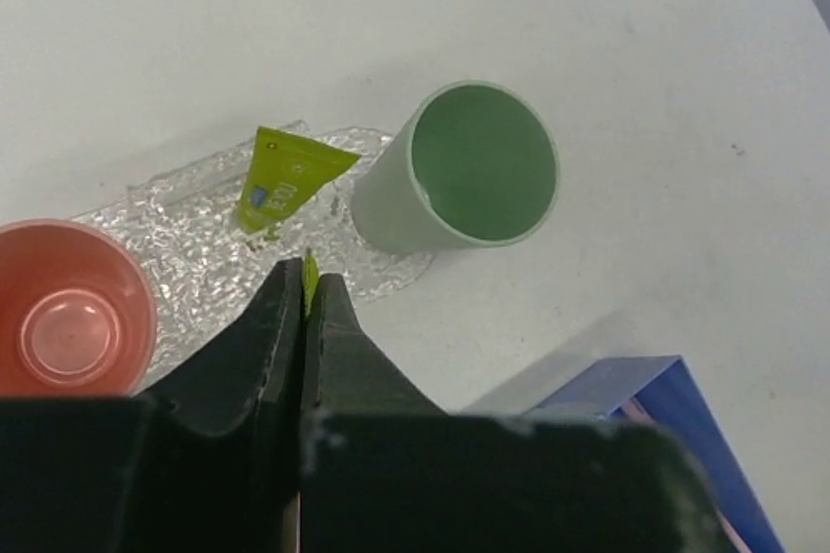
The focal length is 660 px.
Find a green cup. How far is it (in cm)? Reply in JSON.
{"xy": [467, 175], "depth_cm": 41.5}
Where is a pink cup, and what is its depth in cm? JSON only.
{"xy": [42, 308], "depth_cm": 37.6}
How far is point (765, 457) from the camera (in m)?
0.511
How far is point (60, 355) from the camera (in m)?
0.374
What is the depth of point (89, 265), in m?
0.333
